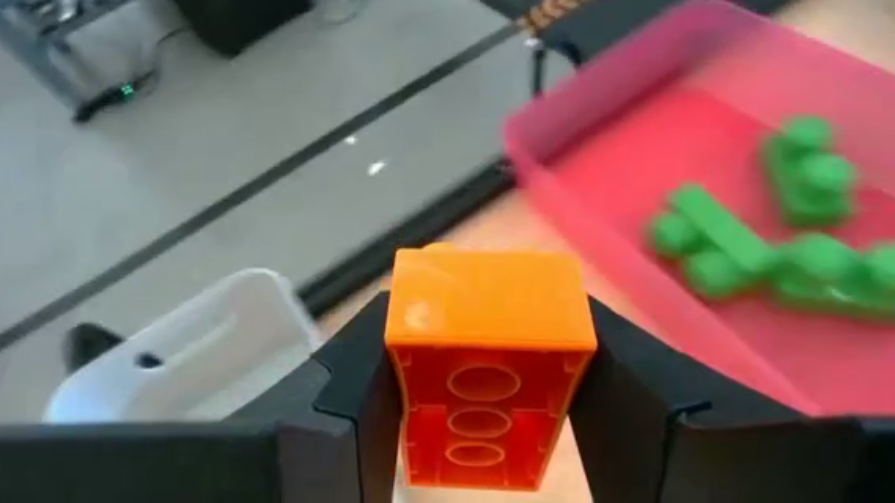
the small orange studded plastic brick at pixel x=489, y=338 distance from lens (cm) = 7
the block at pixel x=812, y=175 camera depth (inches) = 11
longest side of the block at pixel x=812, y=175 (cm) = 7
